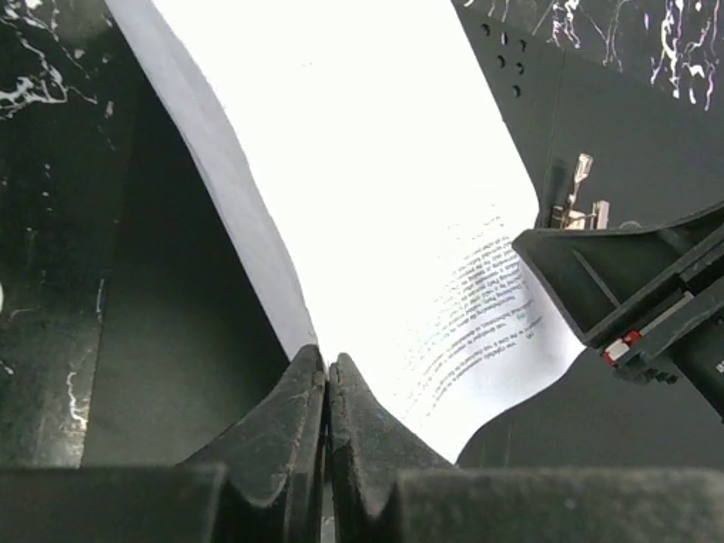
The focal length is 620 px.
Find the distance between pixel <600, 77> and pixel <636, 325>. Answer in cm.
Approximately 21.3 centimeters
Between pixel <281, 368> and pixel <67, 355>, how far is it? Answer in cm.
Approximately 10.6 centimeters
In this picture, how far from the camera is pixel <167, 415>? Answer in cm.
Approximately 29.9 centimeters
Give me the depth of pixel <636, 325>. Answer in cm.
Approximately 28.9 centimeters
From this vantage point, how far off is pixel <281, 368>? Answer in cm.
Approximately 32.5 centimeters
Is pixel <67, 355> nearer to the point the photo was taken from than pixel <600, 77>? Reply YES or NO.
YES
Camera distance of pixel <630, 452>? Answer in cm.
Approximately 44.9 centimeters
